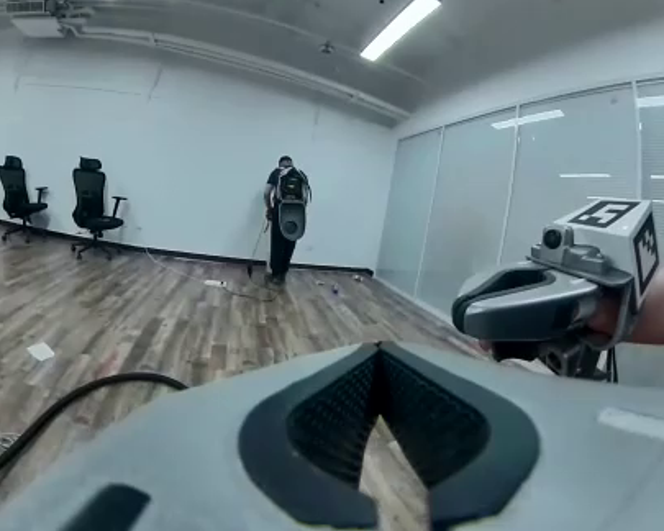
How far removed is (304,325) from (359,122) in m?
3.107

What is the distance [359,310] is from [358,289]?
2.328ft

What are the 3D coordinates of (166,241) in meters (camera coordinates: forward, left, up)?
(3.117, 2.225, 0.256)

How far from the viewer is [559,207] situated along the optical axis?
1.430 m

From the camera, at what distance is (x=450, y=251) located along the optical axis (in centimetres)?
260.0

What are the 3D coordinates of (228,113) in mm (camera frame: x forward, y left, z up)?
(2904, 1455, 1966)

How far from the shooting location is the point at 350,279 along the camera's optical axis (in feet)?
12.292

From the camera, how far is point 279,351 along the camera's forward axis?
1714mm

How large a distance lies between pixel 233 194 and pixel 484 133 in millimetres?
3185

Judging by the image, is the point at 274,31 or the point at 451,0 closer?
the point at 451,0

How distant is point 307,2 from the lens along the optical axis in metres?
2.120

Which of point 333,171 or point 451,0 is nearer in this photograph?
point 451,0

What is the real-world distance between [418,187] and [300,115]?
6.534 feet

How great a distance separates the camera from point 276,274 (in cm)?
331.8

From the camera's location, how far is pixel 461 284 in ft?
8.020

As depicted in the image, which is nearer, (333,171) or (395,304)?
(395,304)

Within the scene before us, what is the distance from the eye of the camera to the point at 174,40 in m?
2.039
